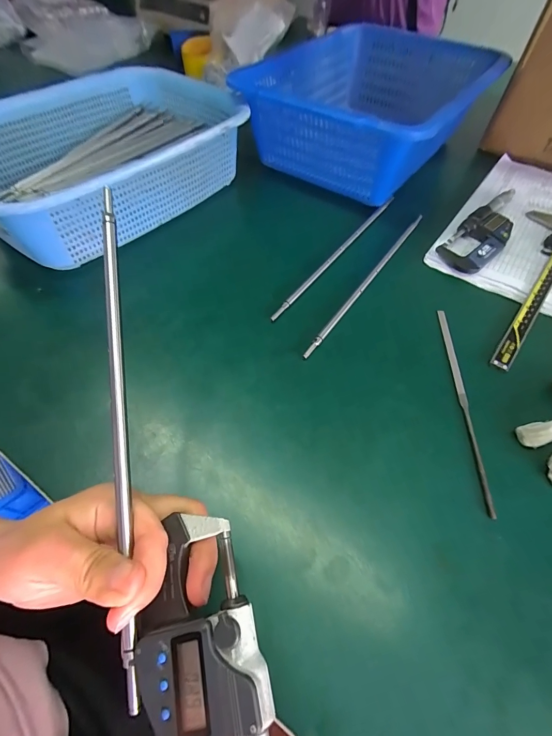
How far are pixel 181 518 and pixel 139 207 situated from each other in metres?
0.33

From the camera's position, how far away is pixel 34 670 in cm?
26.1

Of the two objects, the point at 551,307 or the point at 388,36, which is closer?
the point at 551,307

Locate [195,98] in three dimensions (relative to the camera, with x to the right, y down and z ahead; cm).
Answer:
(-10.7, -35.9, 44.8)

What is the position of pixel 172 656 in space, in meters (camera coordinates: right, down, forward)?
(-0.047, 0.131, 0.152)

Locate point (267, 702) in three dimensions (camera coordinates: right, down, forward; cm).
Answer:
(-0.4, 14.4, 14.5)

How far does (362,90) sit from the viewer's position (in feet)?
1.92

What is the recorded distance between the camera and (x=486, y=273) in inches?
14.71

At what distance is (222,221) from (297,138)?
140 millimetres

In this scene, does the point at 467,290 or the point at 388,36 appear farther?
the point at 388,36

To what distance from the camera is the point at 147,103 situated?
1.547 ft

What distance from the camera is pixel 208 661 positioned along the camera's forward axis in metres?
0.15

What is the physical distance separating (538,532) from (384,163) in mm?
381

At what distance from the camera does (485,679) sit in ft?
0.63

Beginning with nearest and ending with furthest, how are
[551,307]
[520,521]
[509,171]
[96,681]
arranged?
[520,521] → [96,681] → [551,307] → [509,171]

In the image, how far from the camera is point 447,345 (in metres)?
0.32

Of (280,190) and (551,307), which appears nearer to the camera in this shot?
(551,307)

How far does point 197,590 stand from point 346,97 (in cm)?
74.2

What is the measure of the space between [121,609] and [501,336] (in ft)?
1.19

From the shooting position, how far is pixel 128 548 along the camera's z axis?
16.9 centimetres

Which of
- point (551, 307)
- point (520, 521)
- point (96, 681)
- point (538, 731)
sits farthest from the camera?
point (551, 307)

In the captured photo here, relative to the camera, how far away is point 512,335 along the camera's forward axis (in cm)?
32.2

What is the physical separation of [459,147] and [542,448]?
52.0 cm
